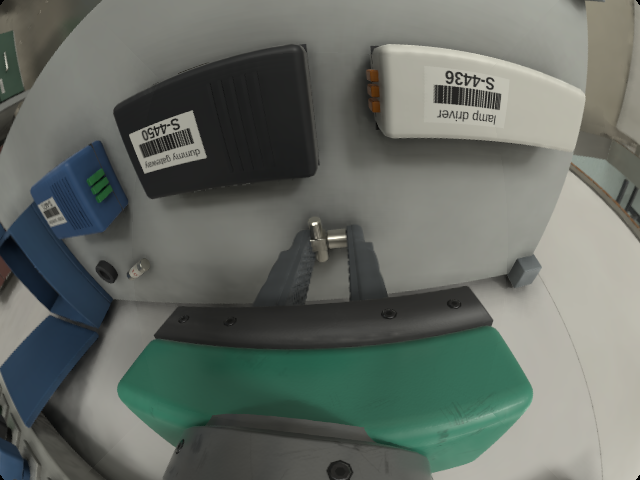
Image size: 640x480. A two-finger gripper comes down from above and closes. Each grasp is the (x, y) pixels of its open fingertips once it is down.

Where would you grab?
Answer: [[128, 257], [148, 275]]

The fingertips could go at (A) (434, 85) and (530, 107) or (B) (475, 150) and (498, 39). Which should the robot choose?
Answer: B

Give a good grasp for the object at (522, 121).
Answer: [[480, 146], [488, 41]]

